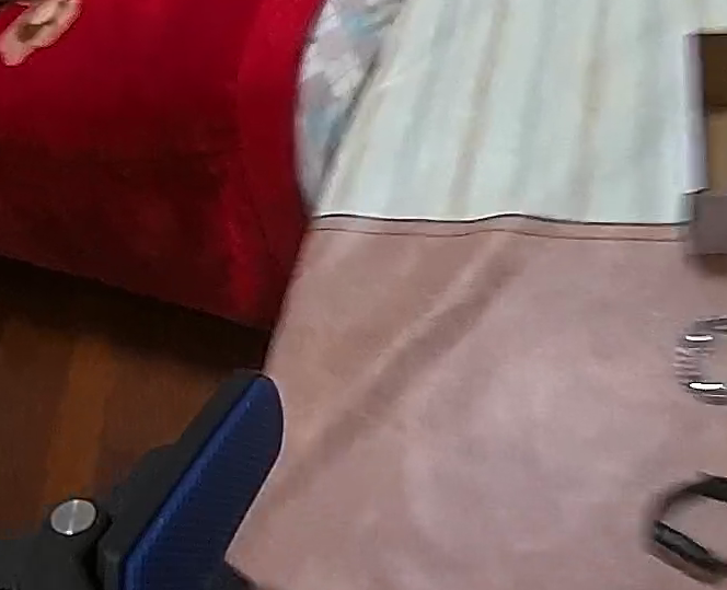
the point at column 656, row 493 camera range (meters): 0.322
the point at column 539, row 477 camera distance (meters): 0.351
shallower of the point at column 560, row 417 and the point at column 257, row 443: point at column 257, row 443
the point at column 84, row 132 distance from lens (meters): 0.608
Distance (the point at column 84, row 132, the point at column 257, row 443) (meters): 0.582
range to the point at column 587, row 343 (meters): 0.370
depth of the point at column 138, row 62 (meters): 0.565
